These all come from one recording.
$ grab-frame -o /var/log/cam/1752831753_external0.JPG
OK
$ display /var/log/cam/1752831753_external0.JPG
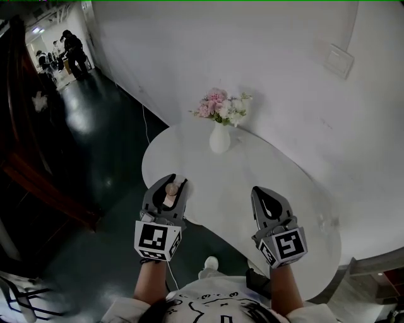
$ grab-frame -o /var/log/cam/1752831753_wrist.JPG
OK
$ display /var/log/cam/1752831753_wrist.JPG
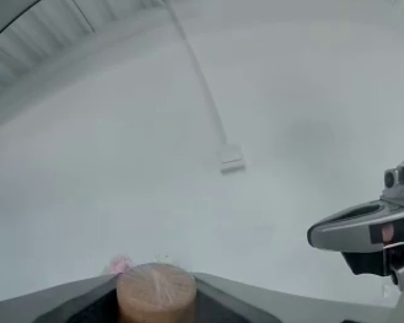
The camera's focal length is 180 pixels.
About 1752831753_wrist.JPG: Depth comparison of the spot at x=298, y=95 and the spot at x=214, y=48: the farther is the spot at x=214, y=48.
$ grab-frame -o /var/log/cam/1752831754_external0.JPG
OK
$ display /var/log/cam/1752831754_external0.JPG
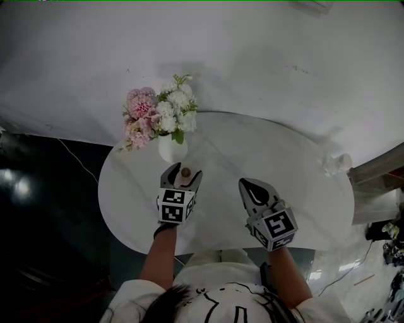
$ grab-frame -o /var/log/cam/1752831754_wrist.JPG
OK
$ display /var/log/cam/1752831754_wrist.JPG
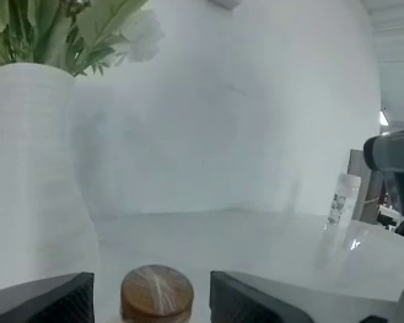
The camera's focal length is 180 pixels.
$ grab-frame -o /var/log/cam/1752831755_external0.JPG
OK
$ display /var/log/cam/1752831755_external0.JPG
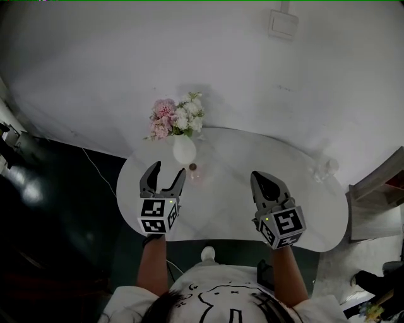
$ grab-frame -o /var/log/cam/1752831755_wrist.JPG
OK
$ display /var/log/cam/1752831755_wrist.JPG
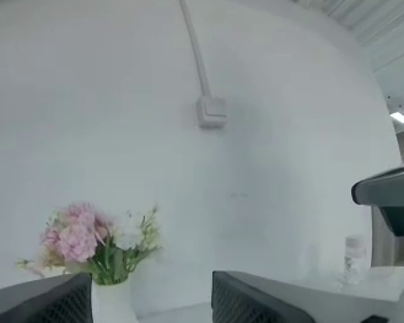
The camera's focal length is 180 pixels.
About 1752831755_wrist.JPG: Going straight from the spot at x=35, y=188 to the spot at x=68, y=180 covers 11 cm.
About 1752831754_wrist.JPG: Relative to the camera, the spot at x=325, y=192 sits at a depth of 84 cm.
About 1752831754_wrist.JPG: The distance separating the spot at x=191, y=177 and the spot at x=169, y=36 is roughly 33 cm.
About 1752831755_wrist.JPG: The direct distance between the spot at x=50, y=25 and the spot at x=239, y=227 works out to 107 cm.
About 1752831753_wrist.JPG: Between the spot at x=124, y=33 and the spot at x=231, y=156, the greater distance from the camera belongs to the spot at x=124, y=33.
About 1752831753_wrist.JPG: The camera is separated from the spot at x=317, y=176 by 67 cm.
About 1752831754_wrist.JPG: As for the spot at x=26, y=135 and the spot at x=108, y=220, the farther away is the spot at x=108, y=220.
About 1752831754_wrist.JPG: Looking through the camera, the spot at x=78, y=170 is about 31 cm away.
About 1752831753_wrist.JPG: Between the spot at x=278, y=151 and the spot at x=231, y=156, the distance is 19 cm.
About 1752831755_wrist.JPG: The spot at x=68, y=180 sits 43 cm from the camera.
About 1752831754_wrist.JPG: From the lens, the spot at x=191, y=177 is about 45 cm away.
